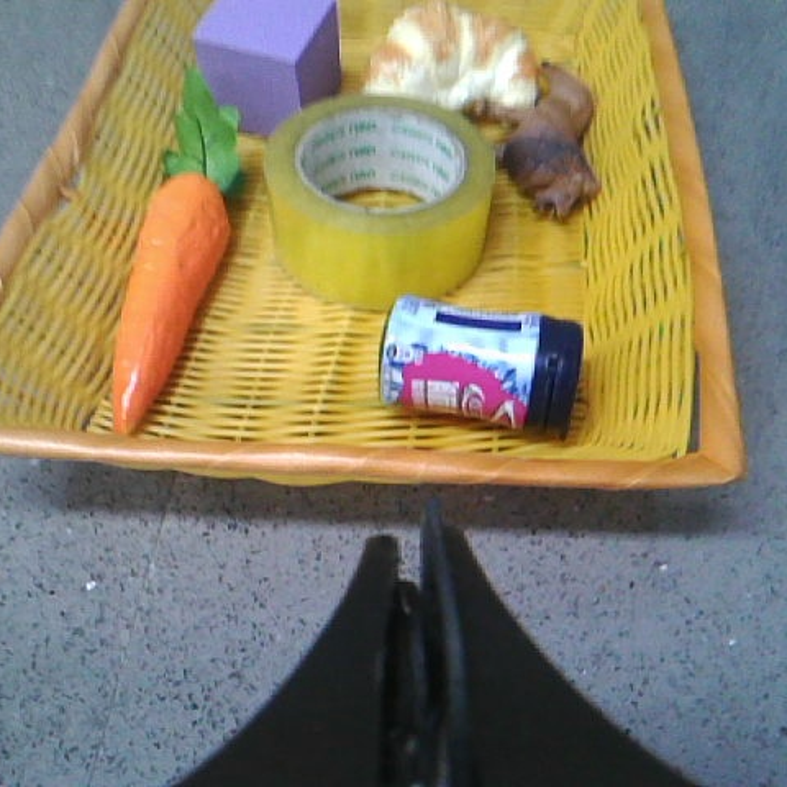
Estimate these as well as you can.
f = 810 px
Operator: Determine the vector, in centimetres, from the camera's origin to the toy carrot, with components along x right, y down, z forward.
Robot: (-10.0, -6.7, 37.7)
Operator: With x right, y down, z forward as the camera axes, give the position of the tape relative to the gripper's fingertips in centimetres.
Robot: (-2.1, -8.5, 24.3)
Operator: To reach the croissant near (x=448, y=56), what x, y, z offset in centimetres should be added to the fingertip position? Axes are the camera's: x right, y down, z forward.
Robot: (2.2, -20.4, 32.3)
